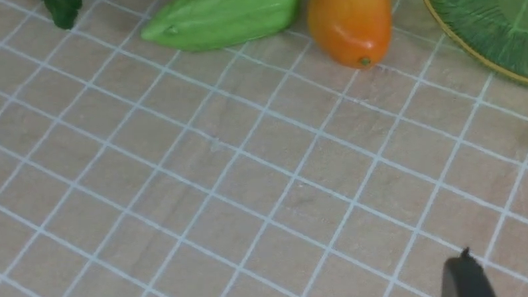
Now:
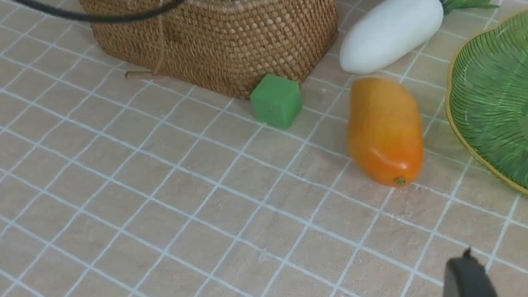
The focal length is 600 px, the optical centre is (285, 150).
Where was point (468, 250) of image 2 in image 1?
[435, 134]
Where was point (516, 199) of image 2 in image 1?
[488, 78]
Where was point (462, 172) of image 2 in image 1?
[432, 51]
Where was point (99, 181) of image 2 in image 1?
[32, 67]
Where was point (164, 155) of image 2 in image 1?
[103, 37]
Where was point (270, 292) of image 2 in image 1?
[223, 183]
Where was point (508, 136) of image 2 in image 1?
[483, 10]
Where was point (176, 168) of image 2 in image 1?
[117, 51]
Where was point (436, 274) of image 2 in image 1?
[401, 160]
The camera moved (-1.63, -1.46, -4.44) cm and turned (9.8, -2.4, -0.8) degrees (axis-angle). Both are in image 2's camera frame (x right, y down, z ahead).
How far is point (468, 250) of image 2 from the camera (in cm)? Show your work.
Match in image 1: (435, 134)
Lens distortion: small
Without the rotation = (435, 134) rotated by (-9.8, 2.4, 0.8) degrees = (463, 240)
Shift in y = 240 − 250 = -10 px
Pixels from centre = 240 − 150 = 90 px
Depth = (focal length × move down − pixels from centre × move ahead) ÷ shift = (600 × (-1.46) − 90 × (-4.44)) ÷ (-10) = (-876 − (-399.6)) ÷ (-10) = -476.4 ÷ (-10) = 47.6 cm
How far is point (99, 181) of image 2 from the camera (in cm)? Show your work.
Match in image 1: (32, 67)
Lens distortion: small
Without the rotation = (32, 67) rotated by (-9.8, 2.4, 0.8) degrees = (64, 167)
Shift in x = 64 − 99 = -35 px
Pixels from centre = 64 − 285 = -221 px
Depth = (focal length × move right − pixels from centre × move ahead) ÷ shift = (600 × (-1.63) − (-221) × (-4.44)) ÷ (-35) = (-978 − 981.24) ÷ (-35) = -1959.24 ÷ (-35) = 56.0 cm
